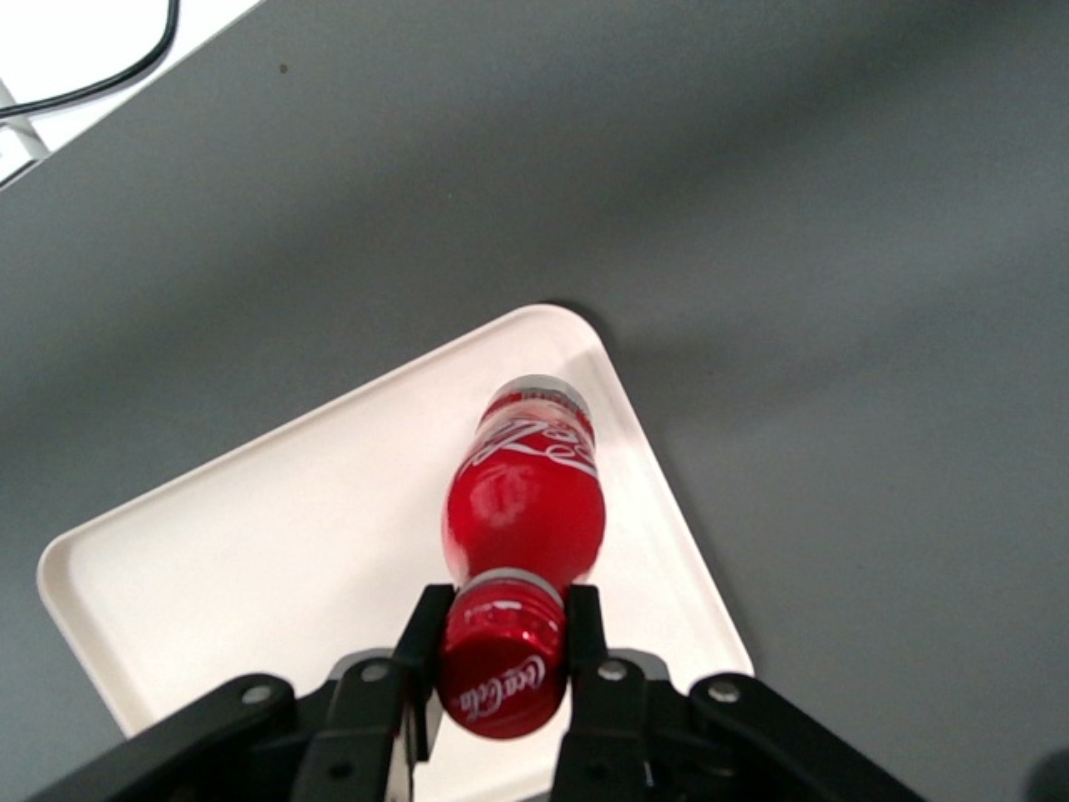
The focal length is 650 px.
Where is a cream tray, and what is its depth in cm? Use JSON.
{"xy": [269, 570], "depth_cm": 37.7}
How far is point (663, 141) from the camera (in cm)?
32.0
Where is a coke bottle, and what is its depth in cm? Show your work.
Position in the image: (521, 503)
Opposite edges: (446, 558), (594, 562)
Span in the image = sqrt((594 - 446)^2 + (562 - 558)^2) = 148 px
Actual span ≈ 3.9 cm
Distance = focal length * actual span / span in the image = 650 * 3.9 / 148 = 17.1 cm
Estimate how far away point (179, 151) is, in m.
0.339
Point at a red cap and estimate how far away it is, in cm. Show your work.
Position in the image: (498, 670)
Opposite edges: (501, 570), (501, 737)
Span in the image = 737 - 570 = 167 px
Actual span ≈ 3.2 cm
Distance = focal length * actual span / span in the image = 650 * 3.2 / 167 = 12.5 cm
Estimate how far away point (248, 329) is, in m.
0.353
